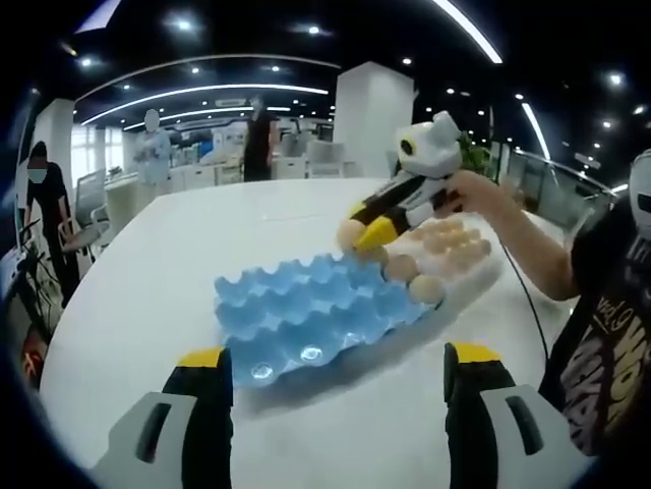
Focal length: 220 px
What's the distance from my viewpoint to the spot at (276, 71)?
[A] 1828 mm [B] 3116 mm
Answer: [B]
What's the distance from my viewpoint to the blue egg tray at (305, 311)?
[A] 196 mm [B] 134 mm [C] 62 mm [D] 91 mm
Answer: [A]
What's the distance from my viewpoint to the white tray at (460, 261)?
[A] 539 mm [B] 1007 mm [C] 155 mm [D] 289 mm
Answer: [D]
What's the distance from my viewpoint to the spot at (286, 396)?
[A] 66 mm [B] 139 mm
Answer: [B]
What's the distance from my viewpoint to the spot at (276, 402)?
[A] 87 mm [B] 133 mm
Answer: [B]
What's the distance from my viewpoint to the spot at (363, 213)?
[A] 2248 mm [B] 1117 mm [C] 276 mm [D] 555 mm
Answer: [C]
